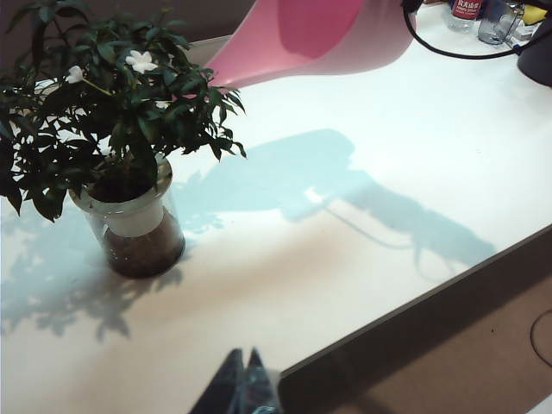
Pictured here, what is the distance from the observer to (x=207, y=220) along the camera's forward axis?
586 mm

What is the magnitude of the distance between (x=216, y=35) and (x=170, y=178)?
535mm

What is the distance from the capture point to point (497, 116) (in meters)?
0.80

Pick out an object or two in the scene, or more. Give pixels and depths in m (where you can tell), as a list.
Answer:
- can (303, 38): 0.449 m
- black cable (466, 57)
- clear glass pot (134, 233)

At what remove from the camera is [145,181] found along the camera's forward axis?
434 mm

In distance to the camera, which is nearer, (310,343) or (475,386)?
(310,343)

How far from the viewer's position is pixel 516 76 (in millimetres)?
907

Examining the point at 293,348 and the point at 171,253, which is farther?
the point at 171,253

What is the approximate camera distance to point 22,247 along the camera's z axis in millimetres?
540

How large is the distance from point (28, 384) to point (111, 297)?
0.402 feet

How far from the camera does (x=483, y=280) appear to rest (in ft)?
4.30

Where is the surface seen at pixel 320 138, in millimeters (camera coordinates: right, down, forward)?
(69, -129, 726)

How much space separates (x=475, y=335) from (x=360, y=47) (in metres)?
1.06

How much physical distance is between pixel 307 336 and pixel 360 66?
32.5cm

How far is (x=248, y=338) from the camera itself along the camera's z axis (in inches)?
18.54

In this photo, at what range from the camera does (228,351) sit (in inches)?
18.10

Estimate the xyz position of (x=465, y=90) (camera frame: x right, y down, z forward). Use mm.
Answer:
(396, -257, 856)

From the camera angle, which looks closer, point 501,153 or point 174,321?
point 174,321
